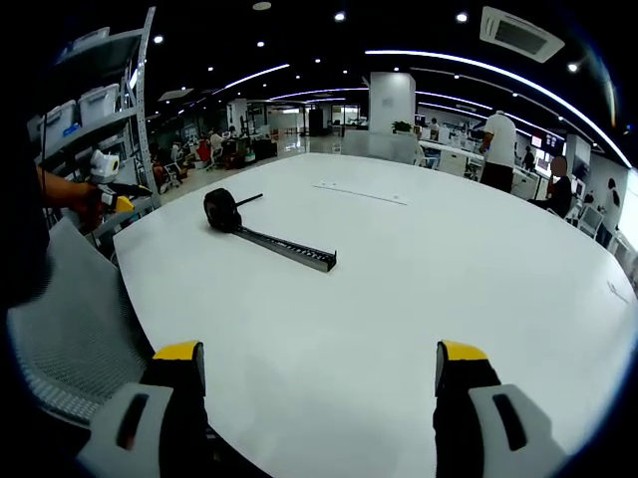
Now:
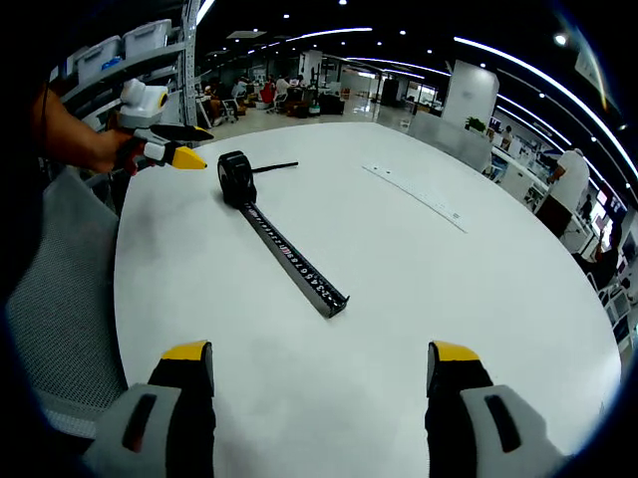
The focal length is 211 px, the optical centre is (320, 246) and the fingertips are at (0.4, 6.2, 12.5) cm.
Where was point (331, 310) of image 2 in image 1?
[327, 266]
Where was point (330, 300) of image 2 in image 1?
[324, 259]
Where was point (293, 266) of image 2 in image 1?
[289, 250]
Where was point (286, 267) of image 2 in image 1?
[284, 253]
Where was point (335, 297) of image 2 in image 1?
[327, 256]
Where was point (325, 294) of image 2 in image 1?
[319, 257]
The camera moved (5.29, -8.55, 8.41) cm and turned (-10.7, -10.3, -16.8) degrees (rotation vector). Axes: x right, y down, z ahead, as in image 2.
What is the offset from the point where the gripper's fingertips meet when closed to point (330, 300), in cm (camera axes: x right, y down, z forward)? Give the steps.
In image 1: (324, 259)
Lens distortion: small
Corrected for the turn = (324, 259) rotated by (10.7, 10.3, 16.8) degrees = (364, 226)
Shift in y = 226 - 300 = -74 px
Pixels from centre = 226 - 246 = -20 px
Depth = (focal length × move down - pixels from centre × move ahead) / shift = (211 × (-8.55) - (-20) × 8.41) / (-74) = (-1804.05 - (-168.2)) / (-74) = -1635.85 / (-74) = 22.1 cm
Right of the camera ≈ 1.0 cm
Down from the camera ≈ 5.8 cm
Offset = (right, down, depth) - fingertips = (1.0, 5.8, 22.1) - (0.4, 6.2, 12.5) = (0.6, -0.4, 9.6) cm
Would the fingertips close on that exact spot? no
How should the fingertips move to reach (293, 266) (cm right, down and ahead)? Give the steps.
In image 1: (289, 250)
Lens distortion: small
Corrected for the turn = (289, 250) rotated by (10.7, 10.3, 16.8) degrees = (333, 207)
Shift in y = 207 - 266 = -59 px
Pixels from centre = 207 - 246 = -39 px
Depth = (focal length × move down - pixels from centre × move ahead) / shift = (211 × (-8.55) - (-39) × 8.41) / (-59) = (-1804.05 - (-327.99)) / (-59) = -1476.06 / (-59) = 25.0 cm
Right of the camera = (x - centre x) × depth / focal length = (293 - 320) × 25.0 / 211 = -3.2 cm
Down from the camera = (y - centre y) × depth / focal length = (266 - 246) × 25.0 / 211 = 2.4 cm
Offset = (right, down, depth) - fingertips = (-3.2, 2.4, 25.0) - (0.4, 6.2, 12.5) = (-3.6, -3.8, 12.5) cm
Would the fingertips close on that exact spot? no
